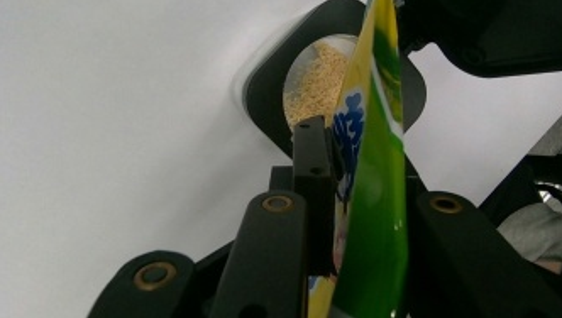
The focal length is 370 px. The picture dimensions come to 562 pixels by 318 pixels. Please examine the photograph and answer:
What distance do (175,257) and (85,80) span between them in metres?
0.189

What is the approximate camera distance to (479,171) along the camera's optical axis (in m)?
0.296

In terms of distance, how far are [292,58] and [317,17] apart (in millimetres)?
21

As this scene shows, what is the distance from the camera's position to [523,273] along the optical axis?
57 millimetres

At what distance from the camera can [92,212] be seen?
0.237 meters

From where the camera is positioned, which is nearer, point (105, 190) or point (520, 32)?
point (520, 32)

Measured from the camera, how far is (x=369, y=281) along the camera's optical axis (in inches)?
2.84

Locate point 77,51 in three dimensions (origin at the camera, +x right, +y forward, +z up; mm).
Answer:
(-116, 213, 62)

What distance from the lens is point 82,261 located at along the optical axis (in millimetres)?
243

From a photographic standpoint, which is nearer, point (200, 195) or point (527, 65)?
point (527, 65)

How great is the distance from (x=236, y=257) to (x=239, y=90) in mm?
186

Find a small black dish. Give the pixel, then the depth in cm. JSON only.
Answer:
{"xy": [269, 100], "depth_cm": 16.1}

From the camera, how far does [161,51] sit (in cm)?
22.3

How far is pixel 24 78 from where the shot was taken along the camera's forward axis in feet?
0.692

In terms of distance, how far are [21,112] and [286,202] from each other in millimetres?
204

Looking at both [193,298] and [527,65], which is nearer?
[193,298]

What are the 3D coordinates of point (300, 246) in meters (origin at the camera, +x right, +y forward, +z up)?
(0.004, 0.066, -0.015)

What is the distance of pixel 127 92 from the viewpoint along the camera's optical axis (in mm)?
224
